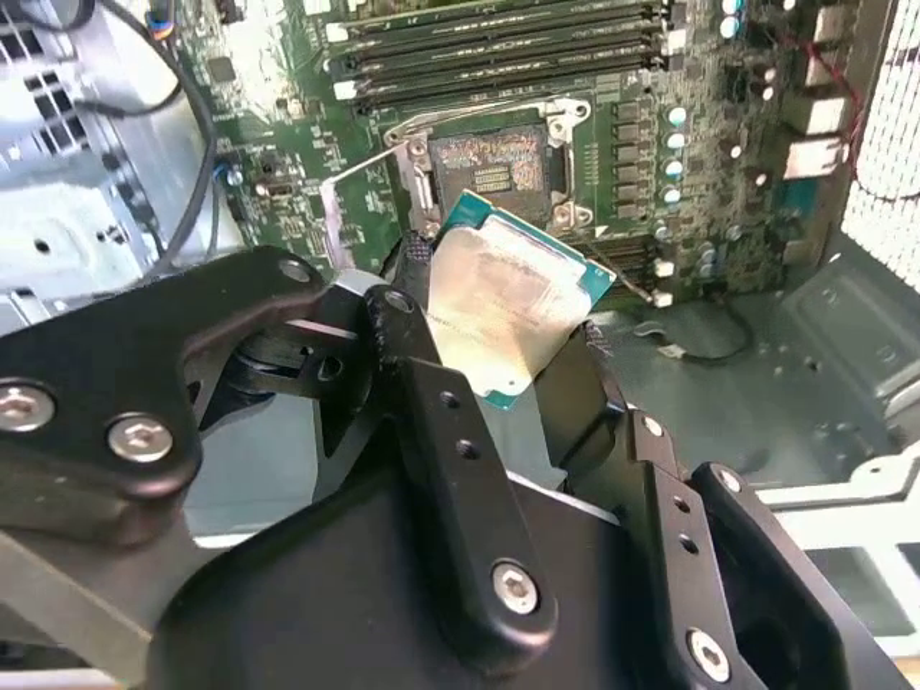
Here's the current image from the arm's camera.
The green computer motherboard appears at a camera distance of 0.29 m.
